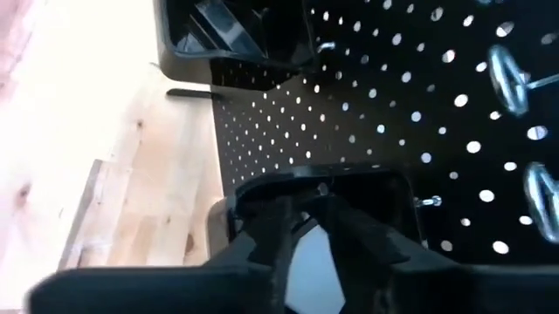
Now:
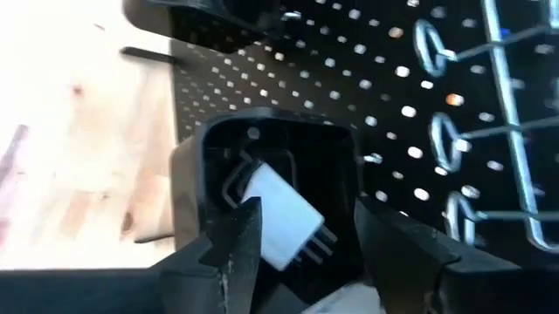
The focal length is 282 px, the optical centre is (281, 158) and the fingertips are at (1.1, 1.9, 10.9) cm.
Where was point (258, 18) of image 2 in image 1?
[292, 52]
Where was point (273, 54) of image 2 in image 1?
[312, 86]
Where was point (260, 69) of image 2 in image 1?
[299, 103]
